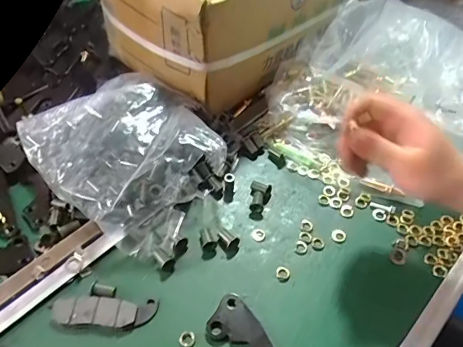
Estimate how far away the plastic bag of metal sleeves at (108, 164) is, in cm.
42.7
